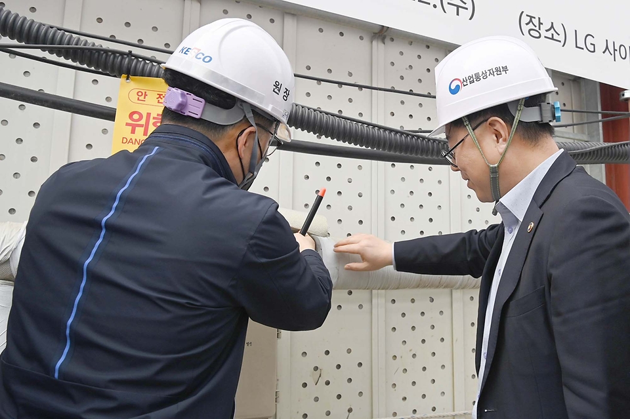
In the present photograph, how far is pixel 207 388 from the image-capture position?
60 centimetres

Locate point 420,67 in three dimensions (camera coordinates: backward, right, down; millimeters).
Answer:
(-1491, 354, -473)

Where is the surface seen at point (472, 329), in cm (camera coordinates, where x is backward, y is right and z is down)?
(-149, 53, 40)

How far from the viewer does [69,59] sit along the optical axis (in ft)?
2.94

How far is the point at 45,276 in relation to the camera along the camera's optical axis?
608mm

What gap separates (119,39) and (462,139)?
0.80 m

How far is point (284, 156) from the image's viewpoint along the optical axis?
4.19ft

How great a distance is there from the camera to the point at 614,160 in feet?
4.71

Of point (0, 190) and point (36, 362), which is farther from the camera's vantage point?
point (0, 190)

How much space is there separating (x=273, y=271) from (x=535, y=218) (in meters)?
0.43

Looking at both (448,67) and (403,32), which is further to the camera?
(403,32)

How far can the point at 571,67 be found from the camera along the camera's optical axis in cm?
116

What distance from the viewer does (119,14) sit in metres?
1.14

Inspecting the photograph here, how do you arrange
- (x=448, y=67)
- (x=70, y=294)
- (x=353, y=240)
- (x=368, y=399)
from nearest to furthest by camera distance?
(x=70, y=294), (x=448, y=67), (x=353, y=240), (x=368, y=399)

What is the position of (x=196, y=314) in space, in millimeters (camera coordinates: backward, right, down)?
(-582, -154, 137)

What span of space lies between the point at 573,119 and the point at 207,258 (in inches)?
67.4

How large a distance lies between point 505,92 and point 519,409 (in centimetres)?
52

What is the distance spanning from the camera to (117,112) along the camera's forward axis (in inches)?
37.0

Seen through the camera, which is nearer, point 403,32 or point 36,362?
point 36,362

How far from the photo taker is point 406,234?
1.42 meters

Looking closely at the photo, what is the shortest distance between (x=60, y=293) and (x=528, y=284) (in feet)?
2.21

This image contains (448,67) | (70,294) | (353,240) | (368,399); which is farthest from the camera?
(368,399)

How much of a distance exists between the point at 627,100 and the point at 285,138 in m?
1.15
